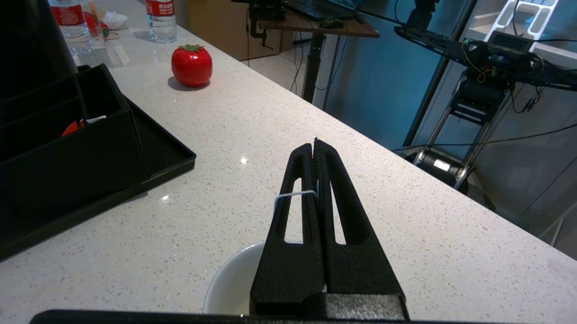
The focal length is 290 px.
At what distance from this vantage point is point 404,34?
45.99 inches

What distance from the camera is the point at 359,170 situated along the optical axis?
41.6cm

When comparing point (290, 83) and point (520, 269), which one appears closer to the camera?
point (520, 269)

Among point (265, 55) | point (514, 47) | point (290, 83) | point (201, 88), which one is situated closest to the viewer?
point (201, 88)

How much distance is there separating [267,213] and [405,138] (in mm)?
1411

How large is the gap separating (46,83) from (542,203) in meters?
1.654

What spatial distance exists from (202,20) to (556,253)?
9.055 ft

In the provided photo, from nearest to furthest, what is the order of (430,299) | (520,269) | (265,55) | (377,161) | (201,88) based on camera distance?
(430,299), (520,269), (377,161), (201,88), (265,55)

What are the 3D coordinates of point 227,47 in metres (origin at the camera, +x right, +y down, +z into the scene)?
(-0.597, -1.091, 2.789)

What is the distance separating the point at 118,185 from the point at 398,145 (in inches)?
60.56

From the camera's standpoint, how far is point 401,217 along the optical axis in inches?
13.95

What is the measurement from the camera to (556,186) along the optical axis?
117.2 cm

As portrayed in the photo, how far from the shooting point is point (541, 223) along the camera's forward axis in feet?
4.092

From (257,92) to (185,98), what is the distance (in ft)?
0.442

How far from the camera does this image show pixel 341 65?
172.4 centimetres

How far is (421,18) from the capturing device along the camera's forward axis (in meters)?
1.122

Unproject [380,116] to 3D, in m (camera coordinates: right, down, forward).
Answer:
(0.512, -0.252, 1.653)

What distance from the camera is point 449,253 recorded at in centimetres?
32.0

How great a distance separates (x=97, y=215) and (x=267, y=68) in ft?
8.798

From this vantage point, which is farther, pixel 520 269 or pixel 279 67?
pixel 279 67

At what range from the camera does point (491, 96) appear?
1001 mm

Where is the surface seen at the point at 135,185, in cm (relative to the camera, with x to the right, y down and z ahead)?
(-17.7, 2.8, 33.3)

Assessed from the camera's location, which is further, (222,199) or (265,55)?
(265,55)
